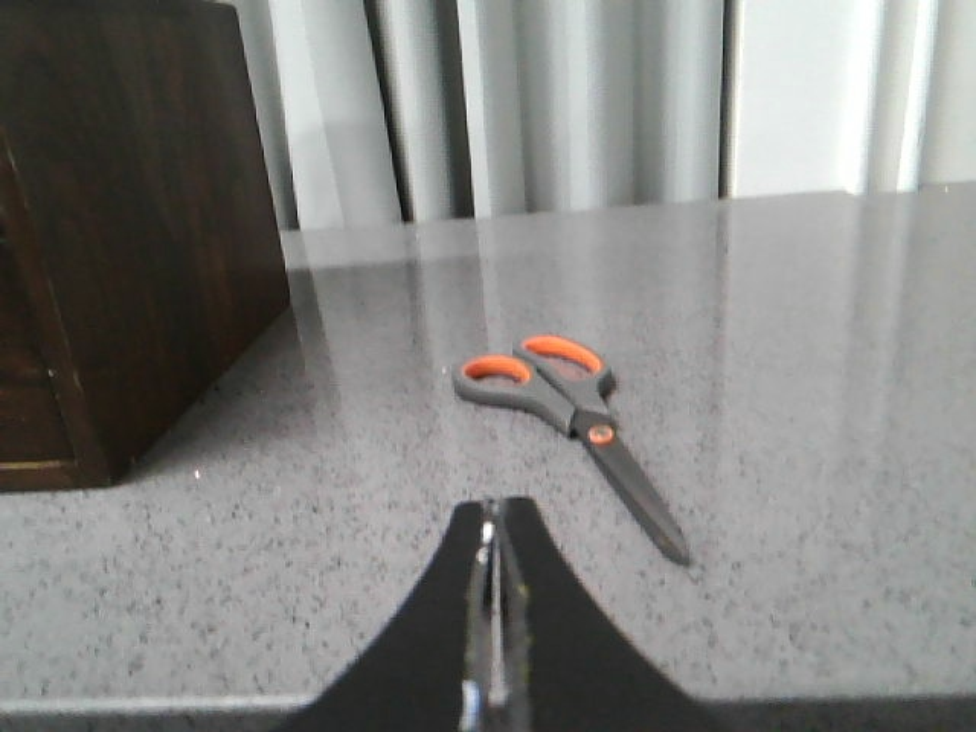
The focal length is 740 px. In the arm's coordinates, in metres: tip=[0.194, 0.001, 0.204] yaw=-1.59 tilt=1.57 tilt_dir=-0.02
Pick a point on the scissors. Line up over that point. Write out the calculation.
Scissors: at (554, 380)
Spot straight below the gripper: below the image
Error right in the image ≈ 0.023 m
Error up in the image ≈ 0.251 m
Image right, in the arm's axes = (cos(yaw), sin(yaw)) = (cos(-1.59), sin(-1.59)) = (-0.019, -1.000)
Image up, in the arm's axes = (-sin(yaw), cos(yaw)) = (1.000, -0.019)
Move = error right · image right + error up · image up = 0.023 · (-0.019, -1.000) + 0.251 · (1.000, -0.019) = (0.251, -0.028) m
Target = tip + move = (0.194, 0.001) + (0.251, -0.028) = (0.445, -0.027) m
Length of the move = √(0.251² + (-0.028)²) = 0.253 m
Lined up before the move (within 0.02 m)? 0.253 ≥ 0.02, so no
